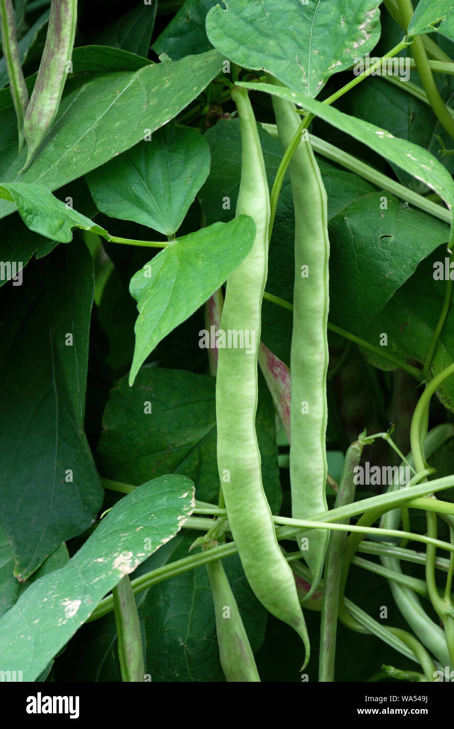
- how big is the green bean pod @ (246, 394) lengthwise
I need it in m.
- My estimate is 0.176 metres.
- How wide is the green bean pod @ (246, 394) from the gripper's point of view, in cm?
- Something like 1.2 centimetres.
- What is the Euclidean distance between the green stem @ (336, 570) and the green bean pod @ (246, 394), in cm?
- Roughly 7.9 centimetres.
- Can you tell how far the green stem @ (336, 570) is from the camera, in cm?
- 33.2 centimetres or so.
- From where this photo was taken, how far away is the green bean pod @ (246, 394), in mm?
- 295 millimetres.
